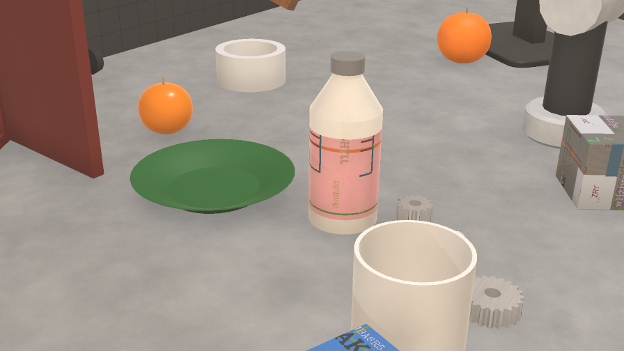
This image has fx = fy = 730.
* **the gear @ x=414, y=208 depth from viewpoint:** 27 inches.
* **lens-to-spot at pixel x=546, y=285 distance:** 24 inches.
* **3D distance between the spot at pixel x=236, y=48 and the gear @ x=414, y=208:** 19 inches.
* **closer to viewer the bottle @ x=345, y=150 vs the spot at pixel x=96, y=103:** The bottle @ x=345, y=150.
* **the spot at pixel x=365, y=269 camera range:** 18 inches.
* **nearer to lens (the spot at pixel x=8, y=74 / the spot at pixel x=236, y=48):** The spot at pixel x=8, y=74.
